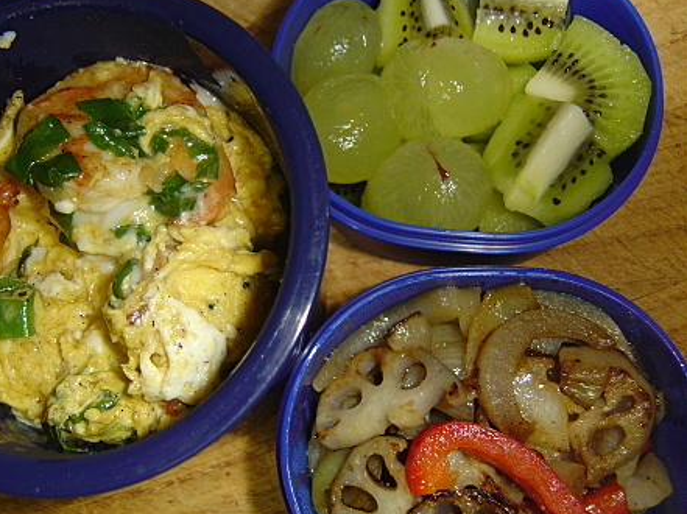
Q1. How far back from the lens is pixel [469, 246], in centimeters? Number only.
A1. 28.0

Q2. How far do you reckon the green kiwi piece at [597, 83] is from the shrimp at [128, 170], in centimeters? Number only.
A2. 12.2

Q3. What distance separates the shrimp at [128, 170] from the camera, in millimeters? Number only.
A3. 252

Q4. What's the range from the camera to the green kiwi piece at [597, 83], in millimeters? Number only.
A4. 297

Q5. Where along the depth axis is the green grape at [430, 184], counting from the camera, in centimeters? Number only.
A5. 28.5

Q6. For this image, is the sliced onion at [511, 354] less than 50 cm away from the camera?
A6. yes

